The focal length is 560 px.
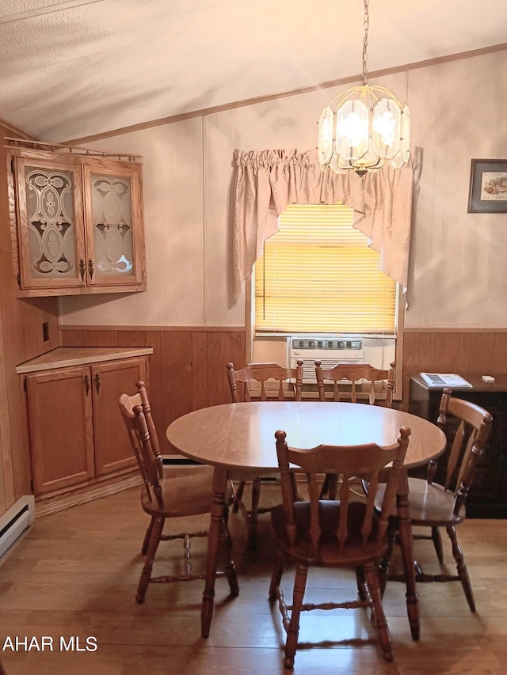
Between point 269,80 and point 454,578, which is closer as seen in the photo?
point 454,578

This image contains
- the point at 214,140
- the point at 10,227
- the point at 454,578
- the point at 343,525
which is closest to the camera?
the point at 343,525

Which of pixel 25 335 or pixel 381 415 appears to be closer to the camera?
pixel 381 415

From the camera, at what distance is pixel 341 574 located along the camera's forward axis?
2.70m

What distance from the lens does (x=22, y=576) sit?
267cm

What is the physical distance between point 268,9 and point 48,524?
9.42ft

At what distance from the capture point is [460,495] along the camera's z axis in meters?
2.31

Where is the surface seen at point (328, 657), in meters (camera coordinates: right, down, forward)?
(0.28, 1.22, 2.13)

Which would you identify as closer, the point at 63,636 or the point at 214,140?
the point at 63,636

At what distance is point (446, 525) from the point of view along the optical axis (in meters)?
2.32

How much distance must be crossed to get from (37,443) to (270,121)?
2435 millimetres

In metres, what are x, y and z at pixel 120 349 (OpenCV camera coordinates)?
(-0.87, 0.08, 3.66)

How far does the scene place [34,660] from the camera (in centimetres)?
213

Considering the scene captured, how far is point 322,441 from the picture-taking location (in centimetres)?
233

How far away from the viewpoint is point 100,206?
3.46 m

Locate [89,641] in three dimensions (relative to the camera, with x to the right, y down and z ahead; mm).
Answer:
(-651, 1210, 2225)

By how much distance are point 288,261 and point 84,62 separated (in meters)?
1.76

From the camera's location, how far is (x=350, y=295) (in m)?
3.77

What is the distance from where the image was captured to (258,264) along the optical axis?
12.4 ft

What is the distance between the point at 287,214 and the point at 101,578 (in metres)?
2.41

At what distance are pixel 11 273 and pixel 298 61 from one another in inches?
77.0

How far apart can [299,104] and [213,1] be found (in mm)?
1446

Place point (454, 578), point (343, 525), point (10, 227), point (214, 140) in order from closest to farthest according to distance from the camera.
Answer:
point (343, 525) → point (454, 578) → point (10, 227) → point (214, 140)
